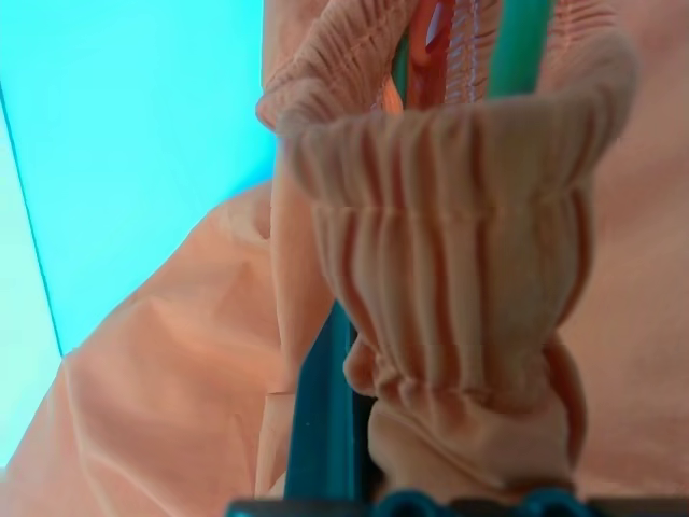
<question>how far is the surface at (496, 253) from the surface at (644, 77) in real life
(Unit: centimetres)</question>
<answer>13.9 centimetres.</answer>
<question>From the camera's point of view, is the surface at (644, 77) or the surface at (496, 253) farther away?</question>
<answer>The surface at (644, 77).</answer>
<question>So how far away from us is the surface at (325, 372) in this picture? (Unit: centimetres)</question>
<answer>7.6 centimetres.</answer>
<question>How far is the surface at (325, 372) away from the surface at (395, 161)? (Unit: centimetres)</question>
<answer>3.8 centimetres.</answer>
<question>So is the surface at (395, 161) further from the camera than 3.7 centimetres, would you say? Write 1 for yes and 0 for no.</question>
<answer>1</answer>
